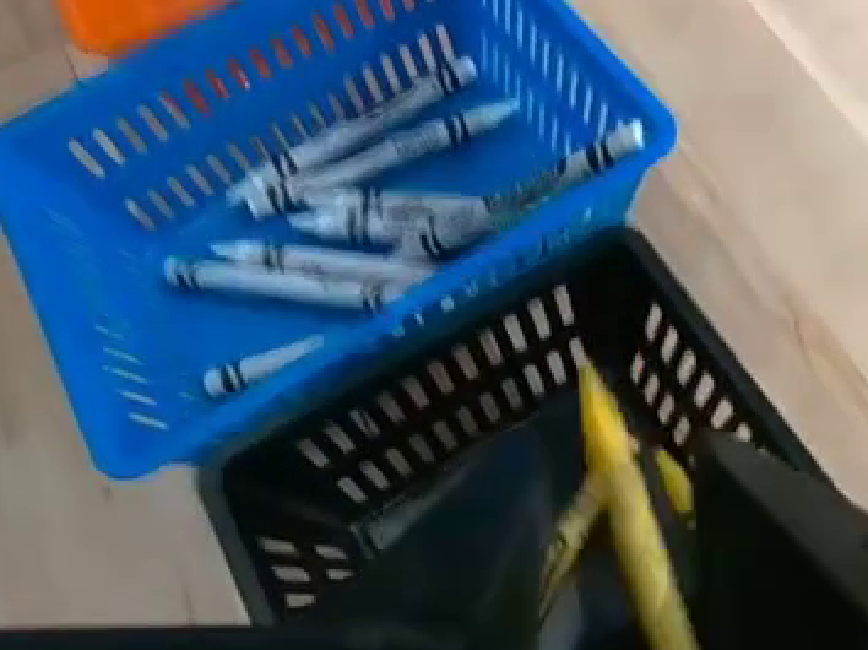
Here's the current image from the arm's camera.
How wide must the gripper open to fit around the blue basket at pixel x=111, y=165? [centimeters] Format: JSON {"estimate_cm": 15.2}
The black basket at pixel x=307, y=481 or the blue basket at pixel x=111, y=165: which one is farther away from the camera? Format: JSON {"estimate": "blue basket"}
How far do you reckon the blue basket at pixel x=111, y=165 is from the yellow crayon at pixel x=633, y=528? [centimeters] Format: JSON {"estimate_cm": 18.1}
